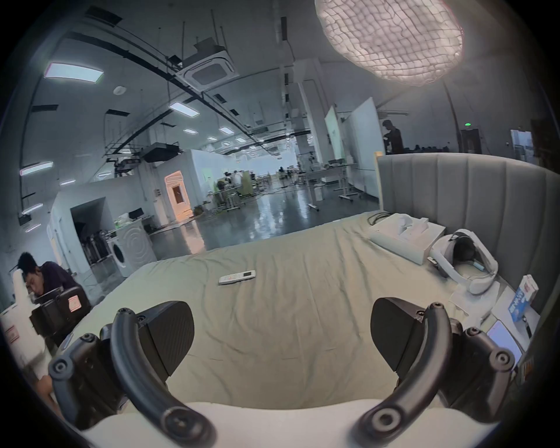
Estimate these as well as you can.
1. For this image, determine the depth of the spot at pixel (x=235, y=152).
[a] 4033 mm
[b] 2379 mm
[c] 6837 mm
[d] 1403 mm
c
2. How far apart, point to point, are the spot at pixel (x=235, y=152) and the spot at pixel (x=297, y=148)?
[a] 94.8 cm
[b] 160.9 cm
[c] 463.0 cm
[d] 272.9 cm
d
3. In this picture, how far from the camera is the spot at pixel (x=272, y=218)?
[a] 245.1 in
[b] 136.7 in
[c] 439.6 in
b
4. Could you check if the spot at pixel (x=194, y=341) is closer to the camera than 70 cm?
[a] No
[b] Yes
b
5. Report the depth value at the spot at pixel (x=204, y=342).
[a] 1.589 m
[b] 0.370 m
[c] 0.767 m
b
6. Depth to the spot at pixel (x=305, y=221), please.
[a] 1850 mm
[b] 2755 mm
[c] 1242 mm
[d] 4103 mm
b
